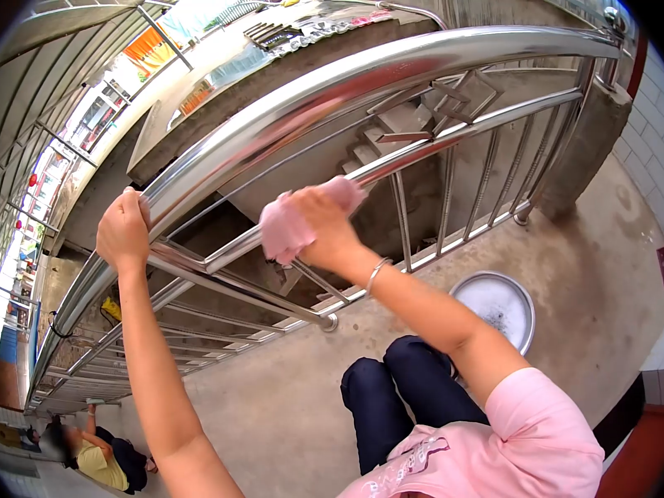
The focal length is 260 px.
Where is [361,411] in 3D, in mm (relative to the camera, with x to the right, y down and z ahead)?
(68, 362, 487)

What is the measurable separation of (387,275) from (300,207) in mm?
156

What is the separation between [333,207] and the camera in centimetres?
37.0

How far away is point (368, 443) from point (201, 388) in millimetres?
1108

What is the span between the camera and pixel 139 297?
222 mm

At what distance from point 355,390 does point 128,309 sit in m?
0.487

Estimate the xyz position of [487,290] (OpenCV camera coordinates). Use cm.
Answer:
(59.1, 15.0, 83.3)

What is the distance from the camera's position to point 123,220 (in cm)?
22.2

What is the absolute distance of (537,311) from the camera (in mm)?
809

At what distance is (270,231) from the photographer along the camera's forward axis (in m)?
0.369

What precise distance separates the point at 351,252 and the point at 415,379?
0.371 metres

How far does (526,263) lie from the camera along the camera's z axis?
34.17 inches

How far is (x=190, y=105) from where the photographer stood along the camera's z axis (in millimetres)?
5553

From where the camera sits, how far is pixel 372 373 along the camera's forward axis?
52.0cm

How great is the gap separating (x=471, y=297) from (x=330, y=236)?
759 mm

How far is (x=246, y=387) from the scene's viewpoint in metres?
1.055

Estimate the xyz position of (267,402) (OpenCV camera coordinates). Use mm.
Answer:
(-293, 692, 981)
